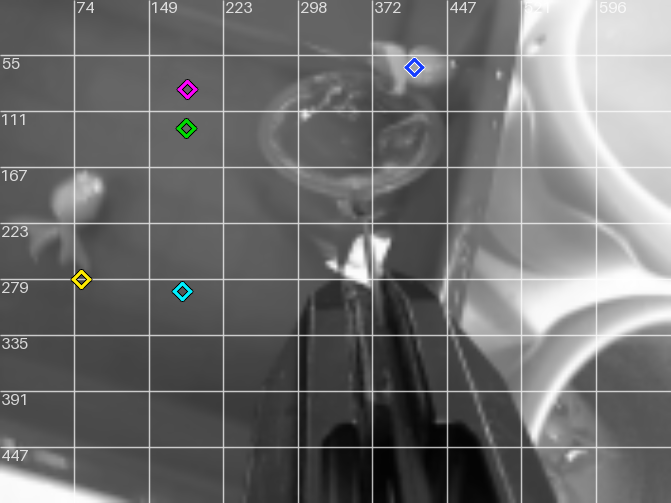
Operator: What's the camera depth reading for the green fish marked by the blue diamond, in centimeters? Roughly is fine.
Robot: about 18 centimeters
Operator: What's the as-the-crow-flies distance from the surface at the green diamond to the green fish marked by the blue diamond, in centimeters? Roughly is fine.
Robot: about 11 centimeters
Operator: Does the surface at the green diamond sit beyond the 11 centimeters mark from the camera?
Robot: yes
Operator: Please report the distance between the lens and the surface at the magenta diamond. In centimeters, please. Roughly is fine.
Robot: about 20 centimeters
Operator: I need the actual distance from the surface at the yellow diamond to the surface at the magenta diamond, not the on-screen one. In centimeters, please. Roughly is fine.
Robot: about 10 centimeters
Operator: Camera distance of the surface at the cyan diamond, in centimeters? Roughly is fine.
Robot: about 17 centimeters
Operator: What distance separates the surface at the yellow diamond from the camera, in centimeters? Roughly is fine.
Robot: about 17 centimeters
